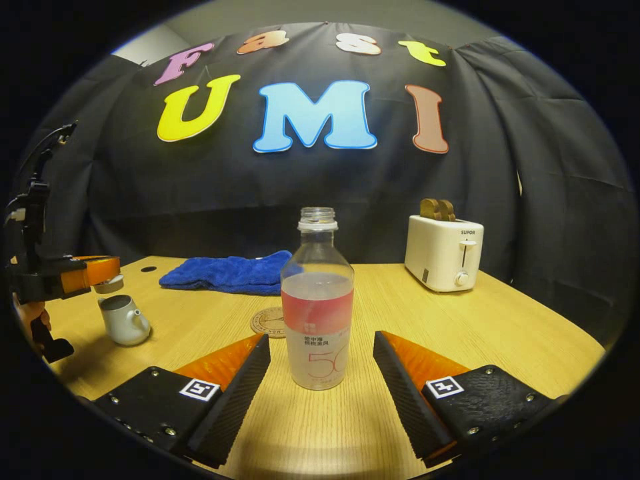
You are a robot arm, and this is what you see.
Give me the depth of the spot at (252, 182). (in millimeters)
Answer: 587 mm.
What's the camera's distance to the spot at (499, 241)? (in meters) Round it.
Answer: 0.58 m.
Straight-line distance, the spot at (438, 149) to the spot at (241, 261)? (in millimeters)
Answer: 688 mm.
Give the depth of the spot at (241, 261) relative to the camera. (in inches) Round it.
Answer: 20 in.
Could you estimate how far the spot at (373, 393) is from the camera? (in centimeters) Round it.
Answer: 15 cm.
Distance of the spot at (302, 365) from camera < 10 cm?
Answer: No.
